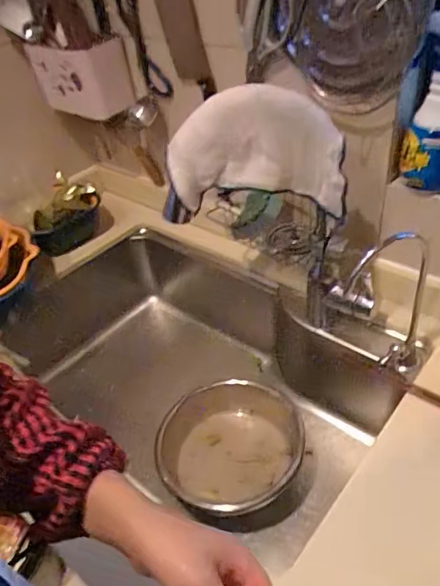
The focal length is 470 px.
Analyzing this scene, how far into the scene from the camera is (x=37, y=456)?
36.8cm

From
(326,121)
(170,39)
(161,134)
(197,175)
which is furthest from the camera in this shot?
(161,134)

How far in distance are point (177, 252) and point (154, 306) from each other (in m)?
0.148

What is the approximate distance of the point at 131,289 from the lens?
3.639 feet

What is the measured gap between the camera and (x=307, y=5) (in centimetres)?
57.1

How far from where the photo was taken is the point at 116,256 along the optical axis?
3.578 ft

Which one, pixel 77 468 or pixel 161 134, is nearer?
pixel 77 468

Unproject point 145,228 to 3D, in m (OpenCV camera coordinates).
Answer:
(-0.163, -0.141, 1.035)

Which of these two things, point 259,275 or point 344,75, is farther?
point 259,275

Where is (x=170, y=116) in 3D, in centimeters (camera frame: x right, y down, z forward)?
(-9.0, -32.5, 87.2)

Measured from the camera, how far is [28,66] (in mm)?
907

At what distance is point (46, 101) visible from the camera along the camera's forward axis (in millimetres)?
950

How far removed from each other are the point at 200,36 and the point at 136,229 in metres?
0.425

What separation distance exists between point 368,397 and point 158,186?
63.3 centimetres

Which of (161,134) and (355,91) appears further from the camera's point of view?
(161,134)

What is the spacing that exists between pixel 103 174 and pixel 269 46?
0.585 meters

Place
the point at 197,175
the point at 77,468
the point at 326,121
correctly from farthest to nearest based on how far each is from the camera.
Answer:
the point at 197,175 > the point at 326,121 > the point at 77,468

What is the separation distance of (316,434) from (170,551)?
0.567 m

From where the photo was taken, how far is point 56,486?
0.349m

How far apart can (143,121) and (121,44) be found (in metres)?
0.144

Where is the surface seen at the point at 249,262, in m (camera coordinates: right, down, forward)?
(0.057, -0.059, 0.902)

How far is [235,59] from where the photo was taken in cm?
72.4

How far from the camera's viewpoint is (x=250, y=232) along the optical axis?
73.6cm
